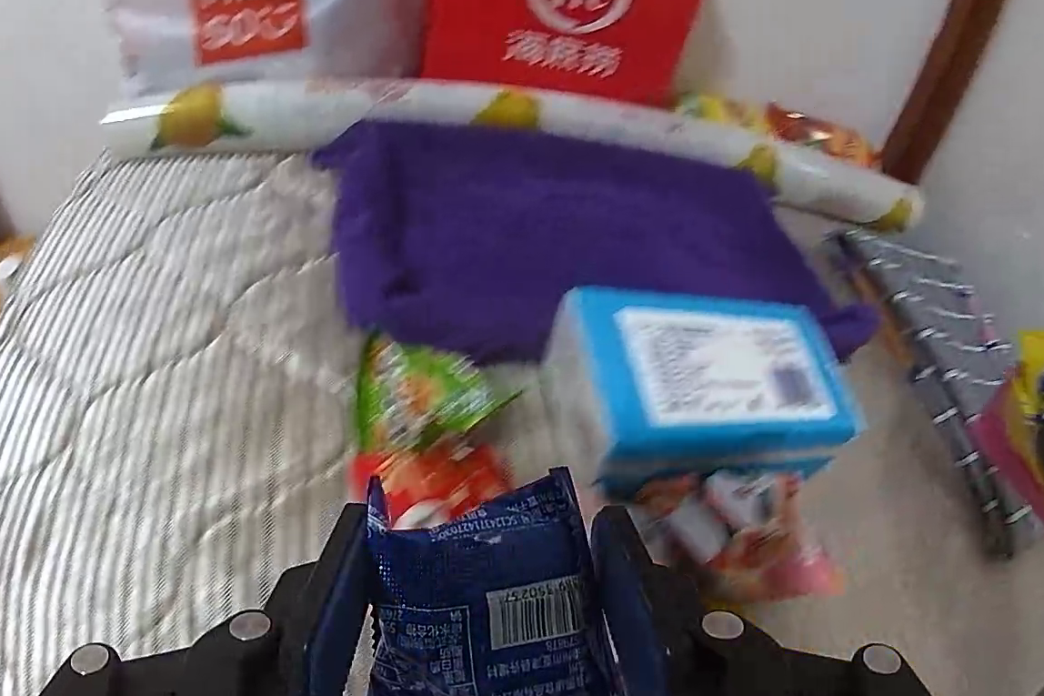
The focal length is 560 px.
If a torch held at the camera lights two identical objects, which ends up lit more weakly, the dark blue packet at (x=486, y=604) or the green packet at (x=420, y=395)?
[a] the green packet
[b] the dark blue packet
a

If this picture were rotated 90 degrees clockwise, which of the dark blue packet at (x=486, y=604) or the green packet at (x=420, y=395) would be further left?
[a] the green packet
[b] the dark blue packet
b

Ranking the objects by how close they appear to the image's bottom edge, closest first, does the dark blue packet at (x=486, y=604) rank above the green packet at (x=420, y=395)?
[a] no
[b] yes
b

